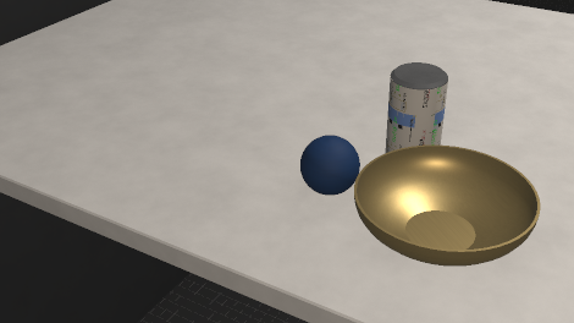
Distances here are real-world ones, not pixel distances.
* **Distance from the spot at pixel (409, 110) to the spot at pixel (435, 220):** 5.0 inches
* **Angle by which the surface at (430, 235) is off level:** 0°
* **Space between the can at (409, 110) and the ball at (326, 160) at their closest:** 2.0 inches
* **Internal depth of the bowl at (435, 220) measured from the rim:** 2.0 inches
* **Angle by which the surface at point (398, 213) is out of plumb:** 67°
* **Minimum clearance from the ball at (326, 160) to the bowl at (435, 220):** 0.6 inches
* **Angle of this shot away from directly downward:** 58°
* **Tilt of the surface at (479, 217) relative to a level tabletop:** 23°
